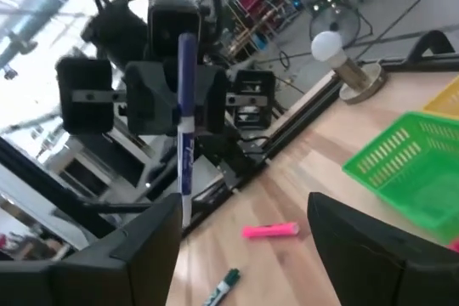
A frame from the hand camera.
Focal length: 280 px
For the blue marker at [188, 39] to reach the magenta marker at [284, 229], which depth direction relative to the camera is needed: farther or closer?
farther
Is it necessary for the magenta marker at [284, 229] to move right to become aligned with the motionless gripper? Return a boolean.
false
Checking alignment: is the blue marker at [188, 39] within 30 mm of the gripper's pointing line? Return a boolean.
false
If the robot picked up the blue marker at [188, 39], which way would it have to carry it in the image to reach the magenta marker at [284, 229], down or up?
down
